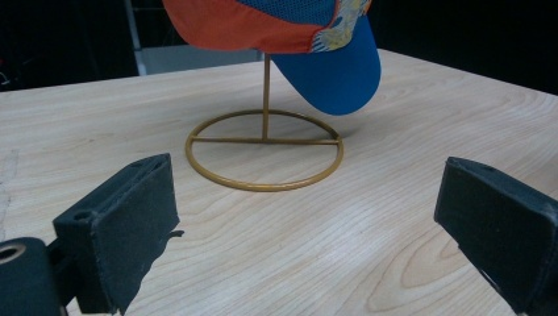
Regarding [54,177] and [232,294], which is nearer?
[232,294]

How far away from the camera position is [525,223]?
6.1 cm

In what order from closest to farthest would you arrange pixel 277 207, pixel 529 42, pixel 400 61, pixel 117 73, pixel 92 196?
pixel 92 196
pixel 277 207
pixel 400 61
pixel 529 42
pixel 117 73

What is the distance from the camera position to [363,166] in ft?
0.885

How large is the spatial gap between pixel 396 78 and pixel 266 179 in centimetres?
39.0

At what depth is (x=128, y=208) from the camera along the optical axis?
68mm

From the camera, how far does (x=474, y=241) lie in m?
0.076

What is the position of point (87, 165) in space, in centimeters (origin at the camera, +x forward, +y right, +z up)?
(25.6, -17.3, -0.6)

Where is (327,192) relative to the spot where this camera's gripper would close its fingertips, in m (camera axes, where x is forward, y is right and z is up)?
(0.122, 0.030, -0.021)

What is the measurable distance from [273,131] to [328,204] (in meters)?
0.129

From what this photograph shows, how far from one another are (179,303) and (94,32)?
1.608m

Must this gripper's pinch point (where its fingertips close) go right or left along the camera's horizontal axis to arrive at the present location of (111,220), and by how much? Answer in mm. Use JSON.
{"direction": "left", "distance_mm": 46}

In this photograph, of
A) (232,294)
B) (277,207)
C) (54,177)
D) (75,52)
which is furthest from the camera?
(75,52)

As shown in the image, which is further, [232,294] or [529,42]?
[529,42]

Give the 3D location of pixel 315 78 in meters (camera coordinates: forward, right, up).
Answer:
(0.268, 0.034, 0.075)

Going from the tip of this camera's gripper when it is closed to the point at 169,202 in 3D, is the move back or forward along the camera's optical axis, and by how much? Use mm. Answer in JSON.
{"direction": "back", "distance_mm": 27}

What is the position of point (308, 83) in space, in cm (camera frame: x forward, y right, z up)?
(26.9, 2.8, 7.0)

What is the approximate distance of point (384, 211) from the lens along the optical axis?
220 millimetres

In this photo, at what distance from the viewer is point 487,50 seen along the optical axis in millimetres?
1112

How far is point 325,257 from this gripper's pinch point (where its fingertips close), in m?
0.090

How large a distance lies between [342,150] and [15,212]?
0.270 meters

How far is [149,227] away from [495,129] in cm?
41.1

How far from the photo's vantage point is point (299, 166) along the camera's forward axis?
10.42 inches

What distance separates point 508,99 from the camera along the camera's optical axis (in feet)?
1.469

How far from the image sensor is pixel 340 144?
29.7 cm

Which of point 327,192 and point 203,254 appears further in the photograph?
point 327,192

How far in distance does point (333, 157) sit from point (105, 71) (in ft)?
5.145
